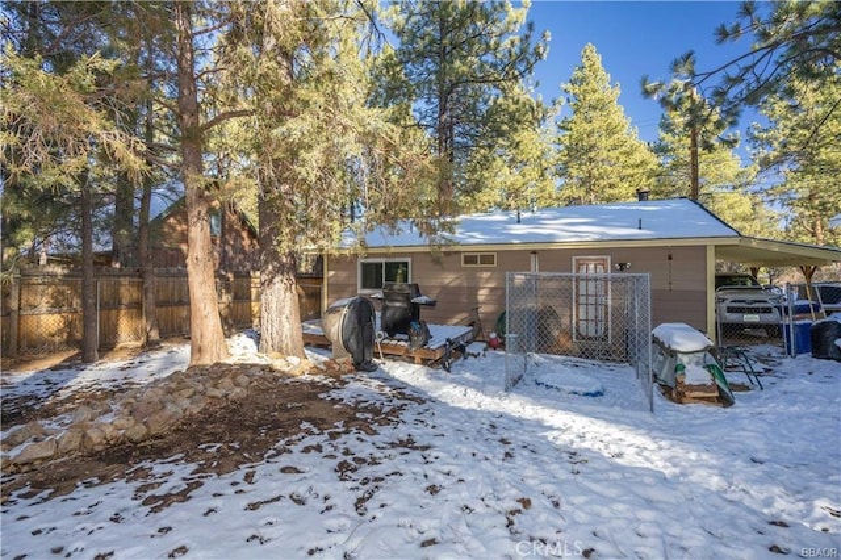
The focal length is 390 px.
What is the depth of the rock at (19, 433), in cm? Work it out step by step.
Endpoints: (0, 442), (42, 426)
True span ≈ 40.9 cm
Apparent span = sqrt((42 - 0)^2 + (442 - 426)^2) = 45 px
Depth = focal length * true span / apparent span = 390 * 40.9 / 45 = 354.5 cm
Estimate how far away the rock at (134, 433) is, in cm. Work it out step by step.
Endpoints: (123, 434), (149, 434)
True span ≈ 22.9 cm
Apparent span = 149 - 123 = 26 px
Depth = focal length * true span / apparent span = 390 * 22.9 / 26 = 343.5 cm
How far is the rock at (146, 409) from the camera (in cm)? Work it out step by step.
Endpoints: (131, 410), (161, 405)
True span ≈ 30.8 cm
Apparent span = sqrt((161 - 131)^2 + (410 - 405)^2) = 30 px
Depth = focal length * true span / apparent span = 390 * 30.8 / 30 = 400.4 cm
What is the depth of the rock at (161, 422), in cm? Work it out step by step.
Endpoints: (147, 433), (183, 413)
True span ≈ 39.7 cm
Apparent span = sqrt((183 - 147)^2 + (433 - 413)^2) = 41 px
Depth = focal length * true span / apparent span = 390 * 39.7 / 41 = 377.6 cm
